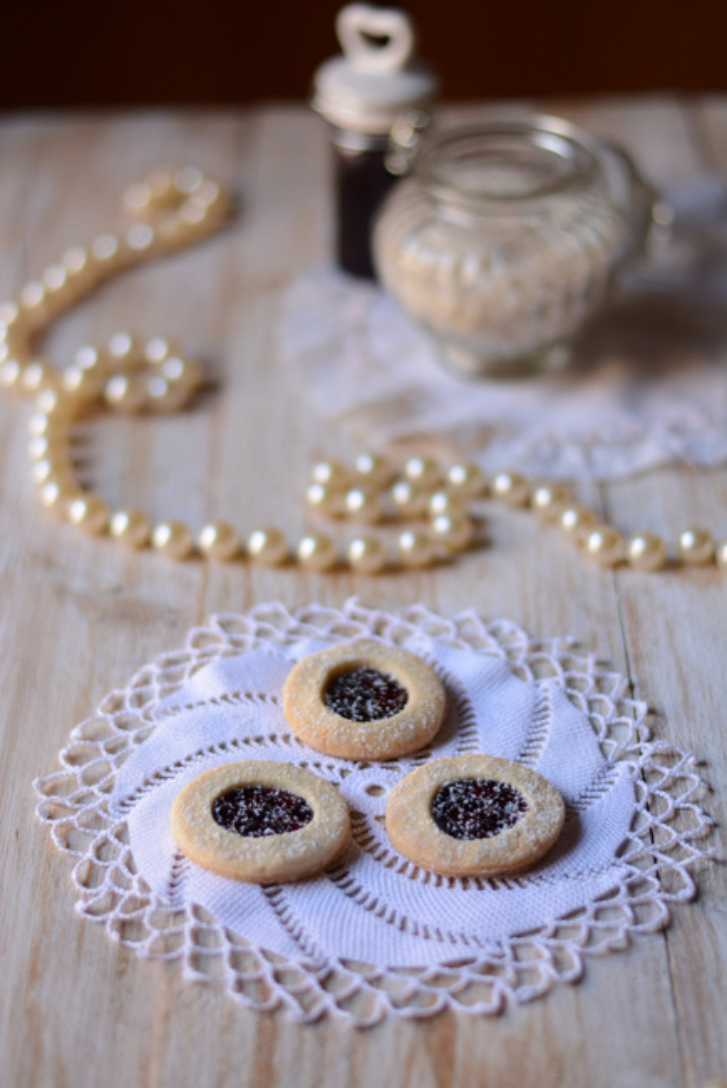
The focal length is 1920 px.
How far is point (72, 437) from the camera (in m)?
0.742
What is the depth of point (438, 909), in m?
0.529
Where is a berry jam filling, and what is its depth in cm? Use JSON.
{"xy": [260, 810], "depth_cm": 54.7}
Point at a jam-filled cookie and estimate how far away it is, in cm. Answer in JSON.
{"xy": [260, 822], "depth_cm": 54.4}
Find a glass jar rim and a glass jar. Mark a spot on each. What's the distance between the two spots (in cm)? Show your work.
Glass jar rim: at (520, 139), depth ≈ 74.0 cm
Glass jar: at (511, 240), depth ≈ 71.4 cm
Difference in the image plane ≈ 4.3 cm
Depth difference = 74.0 - 71.4 = 2.6 cm
Total distance = √(difference in the image plane² + depth difference²) = √(4.3² + 2.6²) = 5.0 cm
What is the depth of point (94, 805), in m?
0.562
